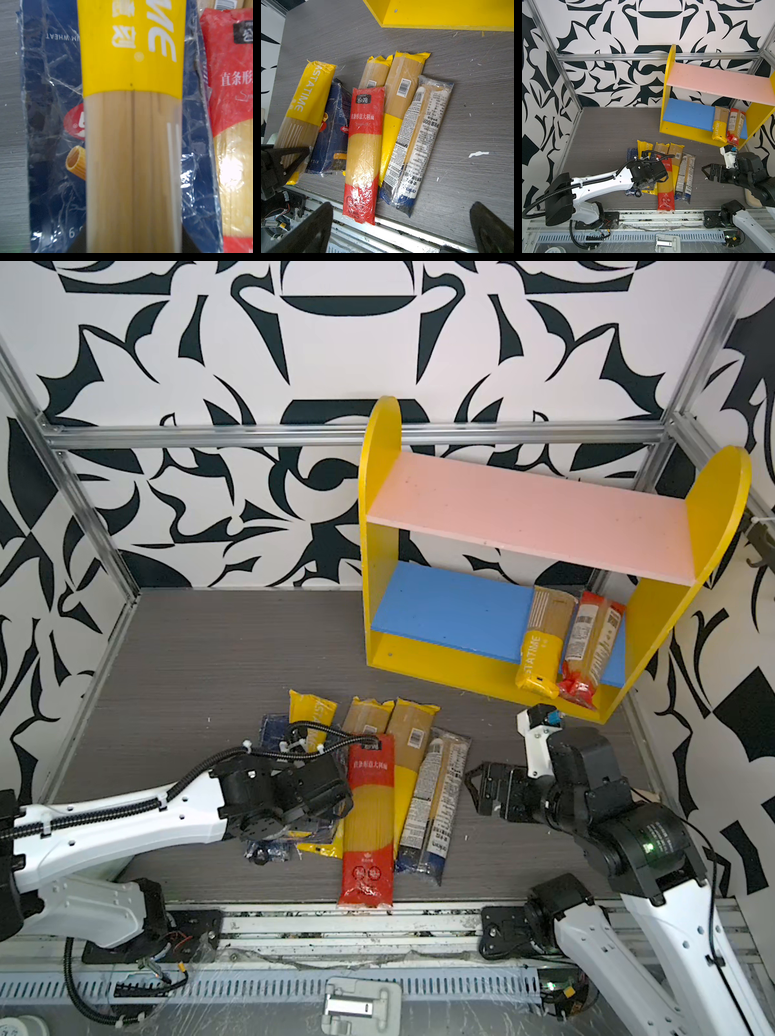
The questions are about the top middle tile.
jaw tip to the yellow-ended bag seen at (310, 94) distance = 31.4 centimetres
